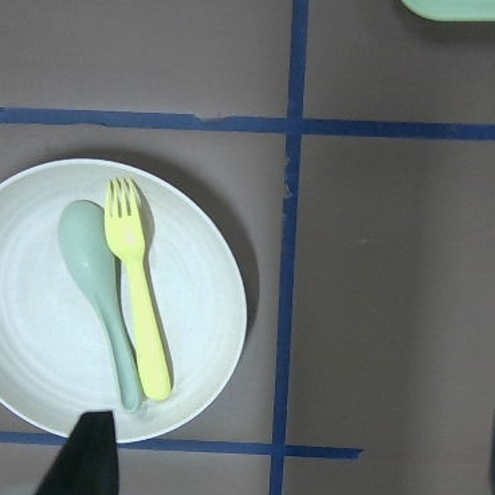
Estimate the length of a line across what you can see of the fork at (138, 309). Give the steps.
Real span ≈ 15.6 cm
Edges: (116, 178), (153, 399)
Span in pixels = √((153 − 116)² + (399 − 178)²) = 224 px
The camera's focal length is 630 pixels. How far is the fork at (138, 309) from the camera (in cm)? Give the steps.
Depth = focal length × real span / span in pixels = 630 × 15.6 / 224 = 43.9 cm
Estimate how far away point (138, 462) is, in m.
0.479
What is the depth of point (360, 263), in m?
0.427
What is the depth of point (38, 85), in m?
0.399
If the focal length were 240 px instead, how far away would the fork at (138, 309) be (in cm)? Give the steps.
Depth = focal length × real span / span in pixels = 240 × 15.6 / 224 = 16.7 cm
